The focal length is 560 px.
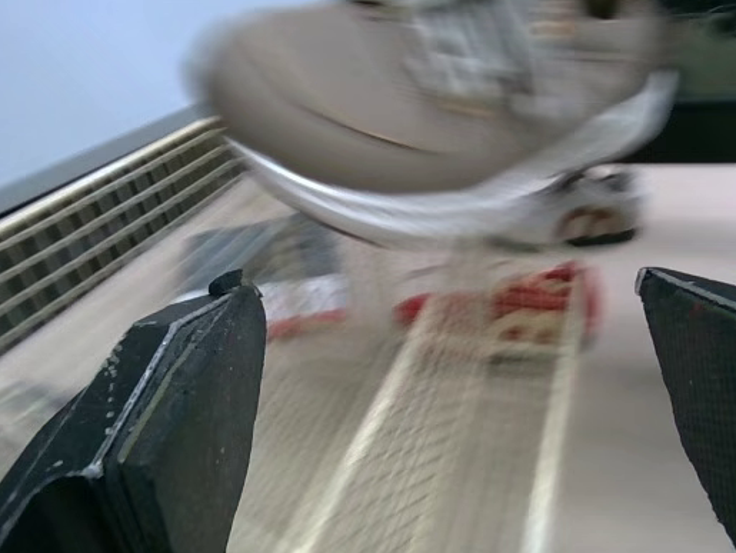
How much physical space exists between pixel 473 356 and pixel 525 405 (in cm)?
5.5

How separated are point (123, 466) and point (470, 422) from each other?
34.3 cm

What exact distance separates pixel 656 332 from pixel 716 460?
0.079 feet

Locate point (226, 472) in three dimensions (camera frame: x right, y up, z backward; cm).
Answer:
(-2.0, -2.7, -8.0)

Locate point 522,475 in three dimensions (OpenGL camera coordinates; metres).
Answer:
(0.094, -0.120, -0.337)

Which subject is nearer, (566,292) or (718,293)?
(718,293)

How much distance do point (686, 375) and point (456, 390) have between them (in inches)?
12.90

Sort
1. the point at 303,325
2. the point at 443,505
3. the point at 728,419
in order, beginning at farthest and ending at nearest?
the point at 303,325 → the point at 443,505 → the point at 728,419

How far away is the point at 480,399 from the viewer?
39.5 cm

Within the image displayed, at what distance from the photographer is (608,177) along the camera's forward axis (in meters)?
0.53

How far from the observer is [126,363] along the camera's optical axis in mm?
67

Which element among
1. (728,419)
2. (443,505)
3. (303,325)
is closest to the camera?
(728,419)

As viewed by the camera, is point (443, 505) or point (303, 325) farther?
point (303, 325)

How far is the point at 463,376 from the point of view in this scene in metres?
0.42

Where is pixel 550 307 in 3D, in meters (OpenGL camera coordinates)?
(0.138, -0.023, -0.415)

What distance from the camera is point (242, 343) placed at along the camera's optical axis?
0.292 feet

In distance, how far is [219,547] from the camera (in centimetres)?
7.7

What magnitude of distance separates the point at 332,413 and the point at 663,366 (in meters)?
0.33

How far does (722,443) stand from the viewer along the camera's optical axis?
0.07 metres

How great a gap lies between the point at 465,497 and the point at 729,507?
0.887 feet

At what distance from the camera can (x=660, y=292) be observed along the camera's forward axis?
3.63 inches

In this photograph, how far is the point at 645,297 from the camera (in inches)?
3.88
